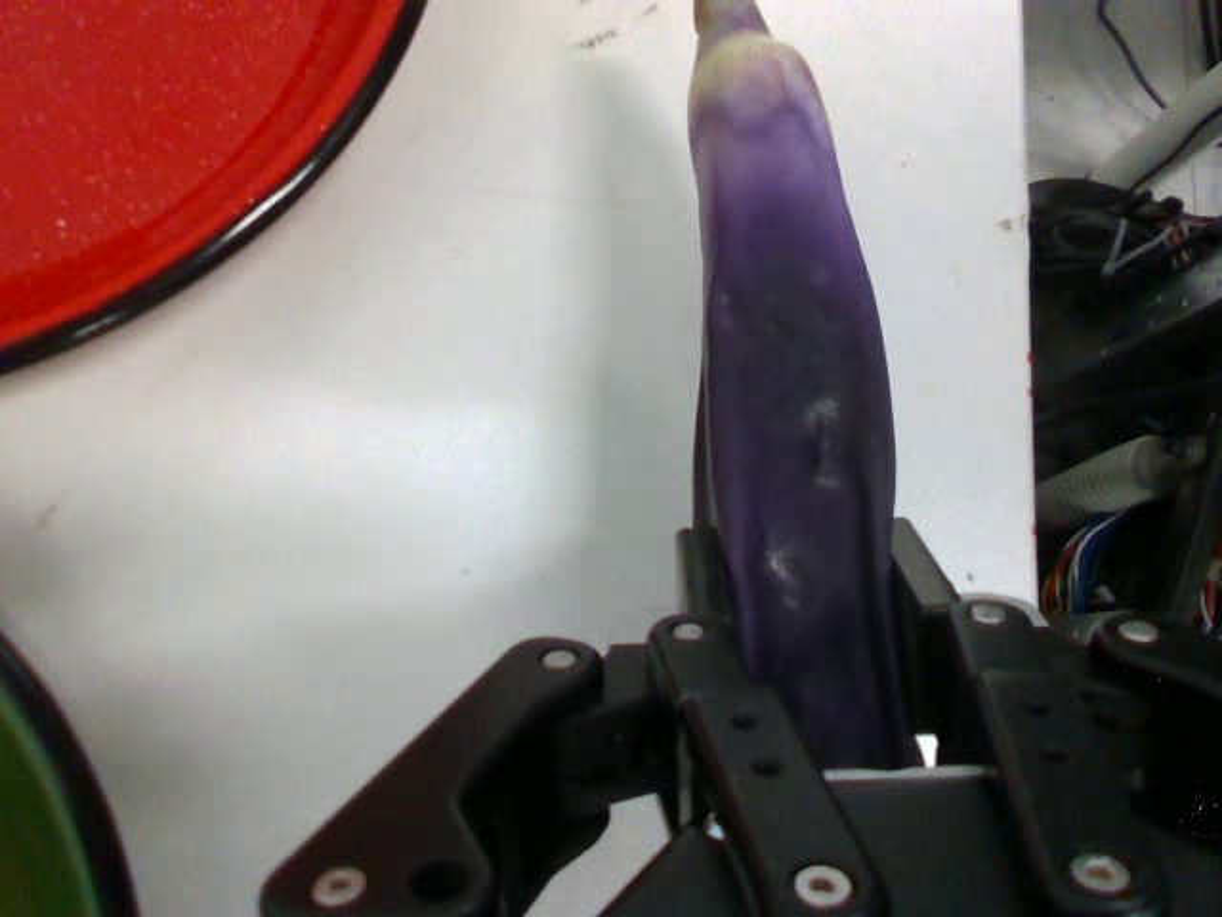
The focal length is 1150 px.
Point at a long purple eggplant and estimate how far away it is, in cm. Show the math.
Position in the image: (799, 438)
Edge pixels: (703, 389), (886, 377)
Span in the image = √((886 − 703)² + (389 − 377)²) = 183 px
Physical span ≈ 2.8 cm
Depth = focal length × physical span / span in the image = 1150 × 2.8 / 183 = 17.6 cm
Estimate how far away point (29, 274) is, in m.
0.233
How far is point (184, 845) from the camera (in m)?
0.225
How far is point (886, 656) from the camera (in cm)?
16.4
